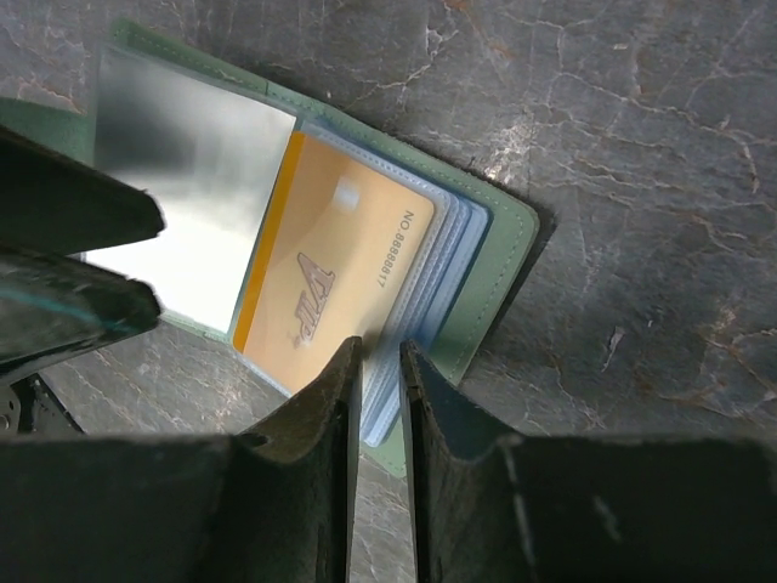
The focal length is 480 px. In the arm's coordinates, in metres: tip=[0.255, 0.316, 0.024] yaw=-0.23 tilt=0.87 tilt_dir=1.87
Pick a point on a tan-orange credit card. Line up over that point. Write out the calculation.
Tan-orange credit card: at (344, 231)
Going straight down, the gripper lands at: (379, 349)
Offset right in the image ≈ -0.011 m
Offset up in the image ≈ 0.038 m
Image right, in the arm's axes = (cos(yaw), sin(yaw)) = (cos(-0.23), sin(-0.23)) = (0.974, -0.228)
Image up, in the arm's axes = (-sin(yaw), cos(yaw)) = (0.228, 0.974)
Move = offset right × image right + offset up × image up = -0.011 × (0.974, -0.228) + 0.038 × (0.228, 0.974) = (-0.002, 0.040) m
Target = tip + move = (0.255, 0.316) + (-0.002, 0.040) = (0.253, 0.356) m
Distance to move = √((-0.002)² + 0.040²) = 0.040 m
Lined up before the move (within 0.02 m)? 0.040 ≥ 0.02, so no
